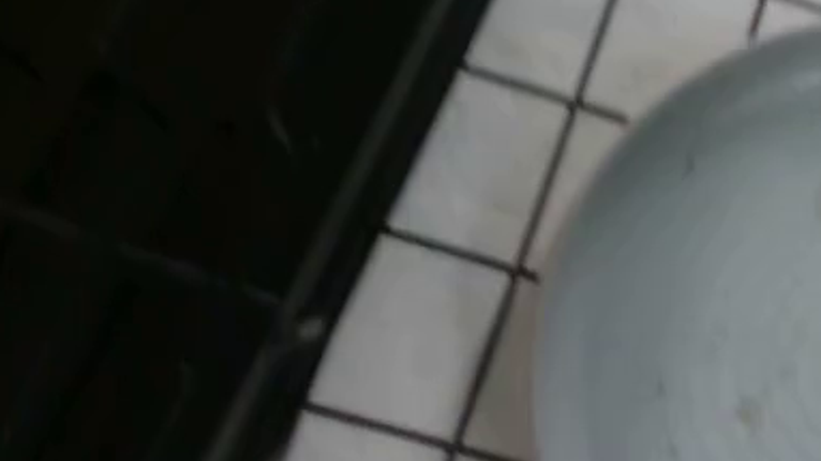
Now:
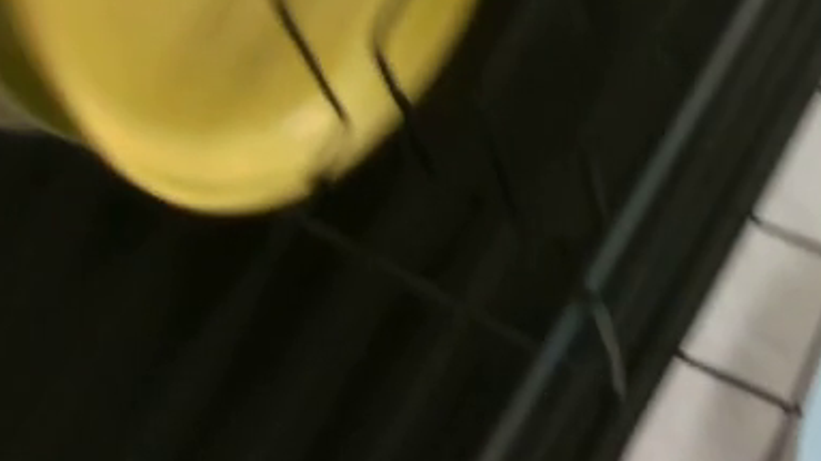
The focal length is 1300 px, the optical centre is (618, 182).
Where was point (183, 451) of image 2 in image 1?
out of view
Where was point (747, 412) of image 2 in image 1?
[467, 282]
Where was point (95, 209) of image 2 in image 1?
out of view
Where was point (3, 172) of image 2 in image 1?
out of view
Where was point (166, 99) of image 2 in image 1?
out of view
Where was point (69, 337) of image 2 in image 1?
out of view
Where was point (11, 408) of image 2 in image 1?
out of view
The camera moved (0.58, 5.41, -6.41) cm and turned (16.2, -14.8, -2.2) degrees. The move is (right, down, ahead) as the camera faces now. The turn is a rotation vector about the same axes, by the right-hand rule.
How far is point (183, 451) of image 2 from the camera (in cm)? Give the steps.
In image 1: out of view, so can't triangulate
Depth ≈ 37.9 cm
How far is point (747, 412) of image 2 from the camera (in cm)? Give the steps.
In image 1: (467, 282)
Lens distortion: small
Without the rotation = (467, 282) rotated by (-16.2, 14.8, 2.2) degrees = (797, 674)
Shift in y = 674 - 412 = 262 px
Pixels from centre = 674 - 182 = 492 px
Depth = (focal length * move down - pixels from centre * move ahead) / shift = (1300 * 5.41 - 492 * (-6.41)) / 262 = (7033 - (-3153.72)) / 262 = 10186.72 / 262 = 38.9 cm
